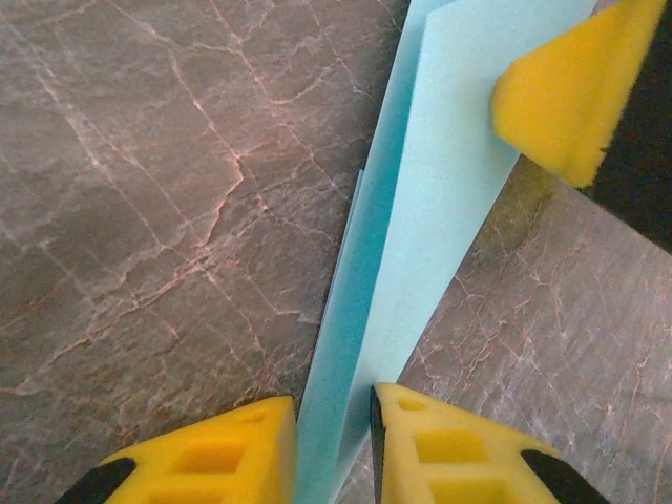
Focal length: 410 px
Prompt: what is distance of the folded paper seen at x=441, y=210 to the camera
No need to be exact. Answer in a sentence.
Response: The folded paper seen at x=441, y=210 lies at roughly 11 centimeters from the camera.

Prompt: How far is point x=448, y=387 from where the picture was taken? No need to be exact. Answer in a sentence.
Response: Point x=448, y=387 is at a depth of 12 centimeters.

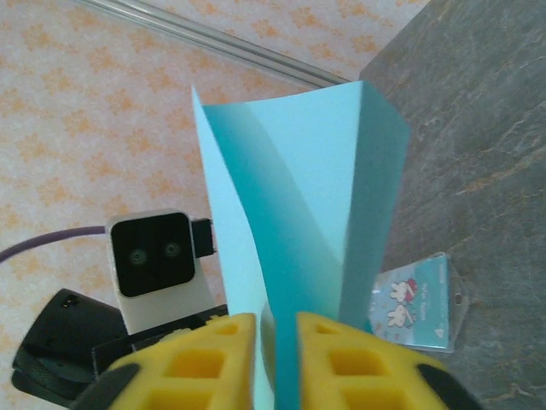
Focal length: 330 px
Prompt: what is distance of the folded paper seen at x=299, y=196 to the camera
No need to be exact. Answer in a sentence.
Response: The folded paper seen at x=299, y=196 lies at roughly 11 centimeters from the camera.

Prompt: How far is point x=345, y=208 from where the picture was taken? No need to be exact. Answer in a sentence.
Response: Point x=345, y=208 is at a depth of 11 centimeters.

